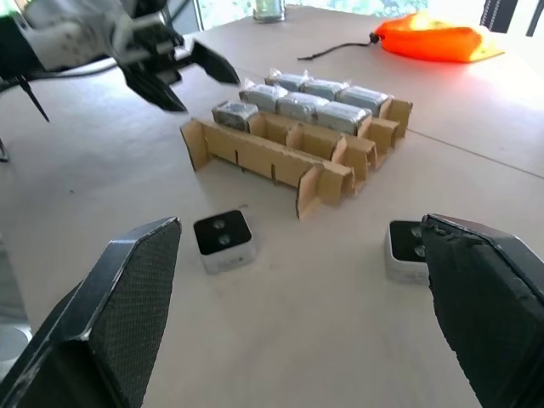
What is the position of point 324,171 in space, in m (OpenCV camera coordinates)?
(0.046, -0.026, 0.274)

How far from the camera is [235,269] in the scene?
252mm

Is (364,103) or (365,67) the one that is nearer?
(364,103)

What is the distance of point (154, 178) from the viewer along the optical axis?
13.56 inches

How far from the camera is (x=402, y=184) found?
0.30 meters

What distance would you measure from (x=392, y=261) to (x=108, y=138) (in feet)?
1.18

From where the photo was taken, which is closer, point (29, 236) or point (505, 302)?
point (505, 302)

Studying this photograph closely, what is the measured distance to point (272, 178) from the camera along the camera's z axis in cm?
31.4

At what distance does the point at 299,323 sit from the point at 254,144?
0.16 meters

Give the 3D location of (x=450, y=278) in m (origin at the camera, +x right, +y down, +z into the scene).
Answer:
(0.045, 0.019, 0.082)

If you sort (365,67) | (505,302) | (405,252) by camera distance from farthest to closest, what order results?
1. (365,67)
2. (405,252)
3. (505,302)

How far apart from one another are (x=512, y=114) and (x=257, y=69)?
0.35m

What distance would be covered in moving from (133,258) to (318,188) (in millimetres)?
230

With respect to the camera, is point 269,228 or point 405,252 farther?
point 269,228

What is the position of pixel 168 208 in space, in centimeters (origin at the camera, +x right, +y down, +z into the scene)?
(-9.2, 0.6, 31.0)

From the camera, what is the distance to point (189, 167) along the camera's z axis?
14.02 inches

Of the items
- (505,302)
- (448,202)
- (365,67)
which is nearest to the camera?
(505,302)

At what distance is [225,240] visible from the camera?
0.811 feet

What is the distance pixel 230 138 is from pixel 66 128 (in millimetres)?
270

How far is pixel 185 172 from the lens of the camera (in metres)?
0.35

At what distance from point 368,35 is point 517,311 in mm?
649

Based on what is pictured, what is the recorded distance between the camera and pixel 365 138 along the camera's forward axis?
1.059 ft

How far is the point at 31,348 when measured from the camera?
55mm
